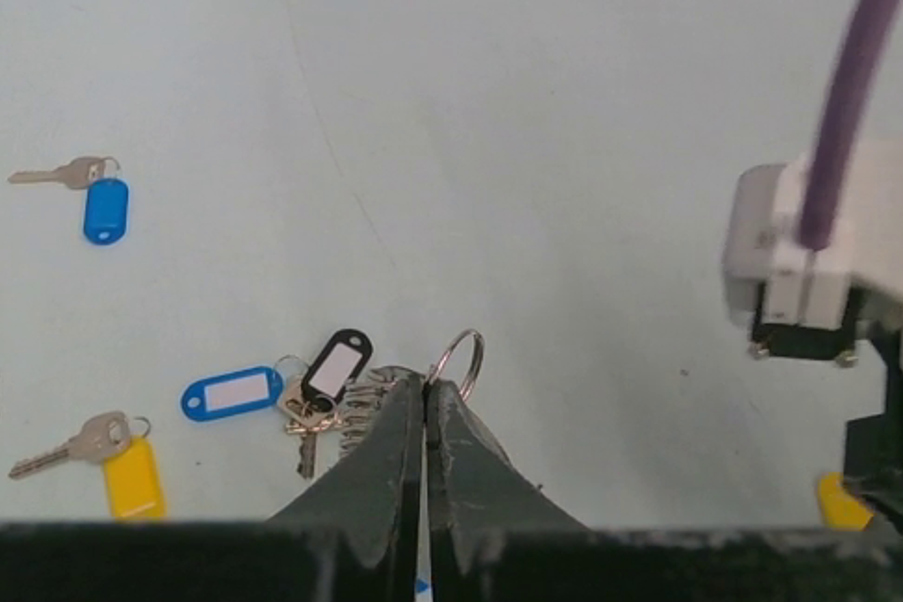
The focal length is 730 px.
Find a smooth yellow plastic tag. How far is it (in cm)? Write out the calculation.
Pixel: (132, 476)
Edges: (105, 485), (159, 475)
Size in pixels = sqrt((159 - 105)**2 + (485 - 475)**2) = 55 px
True size ~ 2.3 cm
Depth = focal length * true size / size in pixels = 730 * 2.3 / 55 = 30.5 cm
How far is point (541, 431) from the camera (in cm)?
34.7
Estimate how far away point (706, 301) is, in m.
0.396
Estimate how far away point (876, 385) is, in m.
0.372
